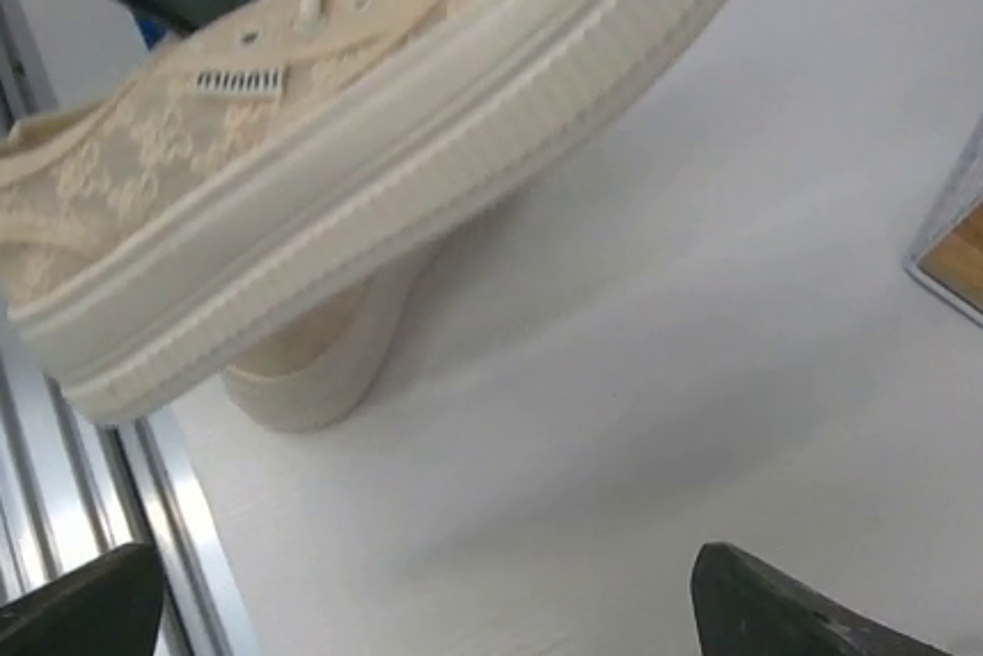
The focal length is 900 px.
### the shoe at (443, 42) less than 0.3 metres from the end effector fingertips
yes

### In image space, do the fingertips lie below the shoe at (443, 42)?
yes

